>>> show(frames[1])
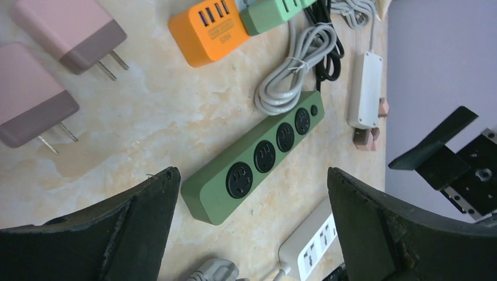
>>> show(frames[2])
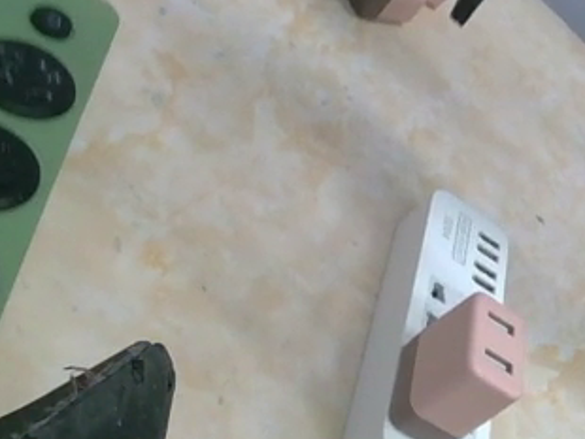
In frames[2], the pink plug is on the right.
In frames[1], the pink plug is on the left.
